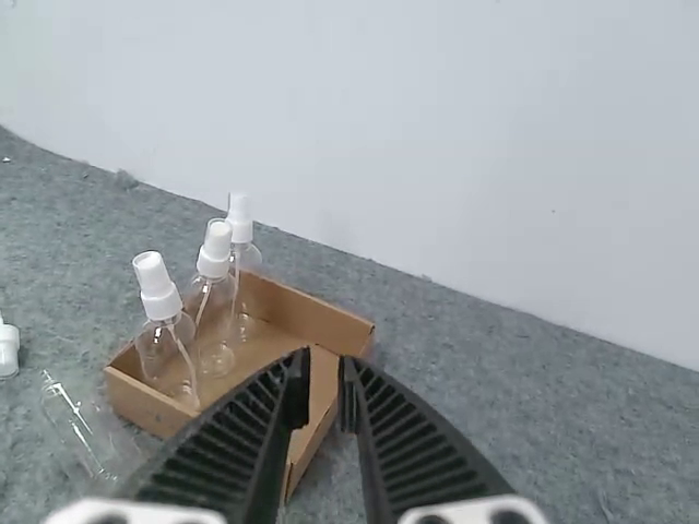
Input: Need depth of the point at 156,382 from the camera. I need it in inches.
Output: 15.7 inches
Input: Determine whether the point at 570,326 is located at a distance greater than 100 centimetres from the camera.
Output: Nope
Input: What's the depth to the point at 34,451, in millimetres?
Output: 347 millimetres
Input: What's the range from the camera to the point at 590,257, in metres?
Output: 0.529 metres
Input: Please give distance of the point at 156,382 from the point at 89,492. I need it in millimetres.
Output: 90 millimetres
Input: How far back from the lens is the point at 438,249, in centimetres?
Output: 57.9 centimetres
